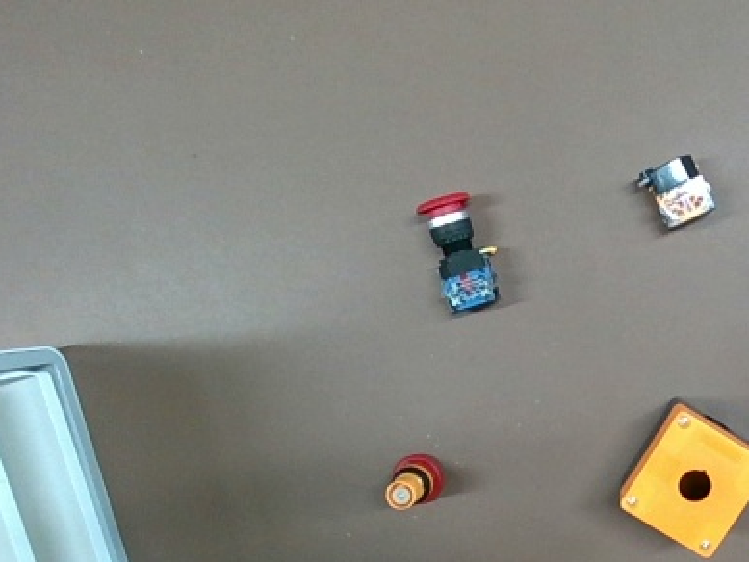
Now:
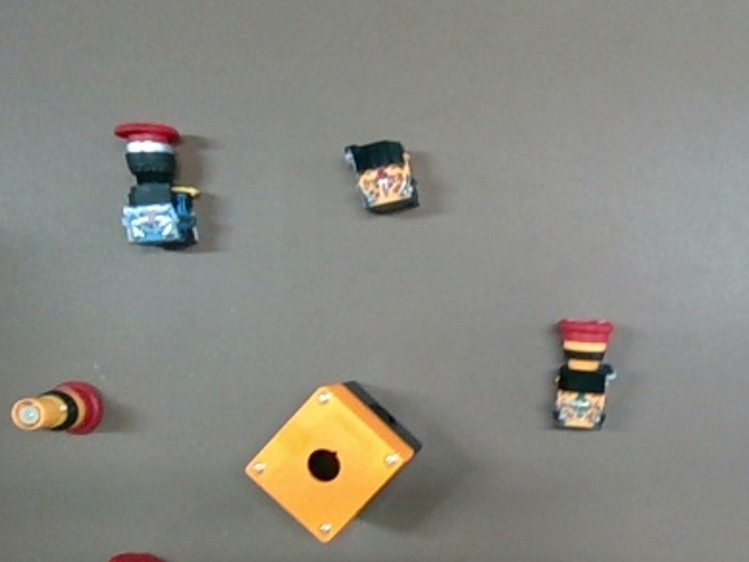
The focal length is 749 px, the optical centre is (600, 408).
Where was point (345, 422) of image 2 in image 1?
[709, 440]
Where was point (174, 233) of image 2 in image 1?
[490, 294]
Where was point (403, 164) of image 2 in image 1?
[698, 176]
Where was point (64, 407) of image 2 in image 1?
[420, 480]
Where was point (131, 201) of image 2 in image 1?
[444, 273]
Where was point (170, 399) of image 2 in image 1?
[505, 451]
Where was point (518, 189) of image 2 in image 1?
out of view
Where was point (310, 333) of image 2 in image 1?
[627, 360]
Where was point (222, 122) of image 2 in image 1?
[504, 175]
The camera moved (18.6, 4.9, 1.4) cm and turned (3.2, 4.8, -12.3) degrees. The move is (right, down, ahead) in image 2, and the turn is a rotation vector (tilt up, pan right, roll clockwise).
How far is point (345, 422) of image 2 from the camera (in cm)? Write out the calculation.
In image 1: (709, 440)
Lens distortion: small
Corrected for the turn = (709, 440) rotated by (-3.2, -4.8, 12.3) degrees = (633, 497)
Disparity in x = 633 − 345 = 288 px
Pixels from centre = 633 − 600 = 33 px
Depth = (focal length × move right − pixels from centre × move ahead) ÷ disparity = (749 × 18.6 − 33 × 1.4) ÷ 288 = (13931.4 − 46.2) ÷ 288 = 13885.2 ÷ 288 = 48.2 cm
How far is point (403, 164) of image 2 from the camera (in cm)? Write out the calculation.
In image 1: (698, 176)
Lens distortion: small
Corrected for the turn = (698, 176) rotated by (-3.2, -4.8, 12.3) degrees = (676, 242)
Disparity in x = 676 − 403 = 273 px
Pixels from centre = 676 − 600 = 76 px
Depth = (focal length × move right − pixels from centre × move ahead) ÷ disparity = (749 × 18.6 − 76 × 1.4) ÷ 273 = (13931.4 − 106.4) ÷ 273 = 13825 ÷ 273 = 50.6 cm
